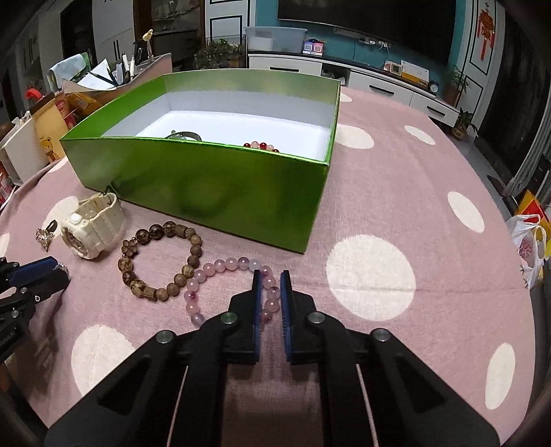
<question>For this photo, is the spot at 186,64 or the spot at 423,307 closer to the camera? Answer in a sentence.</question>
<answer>Between the spot at 186,64 and the spot at 423,307, the one more in the foreground is the spot at 423,307.</answer>
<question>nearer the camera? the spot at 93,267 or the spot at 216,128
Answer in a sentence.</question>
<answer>Of the spot at 93,267 and the spot at 216,128, nearest the camera position is the spot at 93,267.</answer>
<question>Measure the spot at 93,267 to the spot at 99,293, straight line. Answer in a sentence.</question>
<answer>The distance separating the spot at 93,267 and the spot at 99,293 is roughly 2.7 cm.</answer>
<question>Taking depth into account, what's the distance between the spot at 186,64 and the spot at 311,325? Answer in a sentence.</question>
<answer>Measured point to point, the spot at 186,64 and the spot at 311,325 are 406.5 cm apart.</answer>
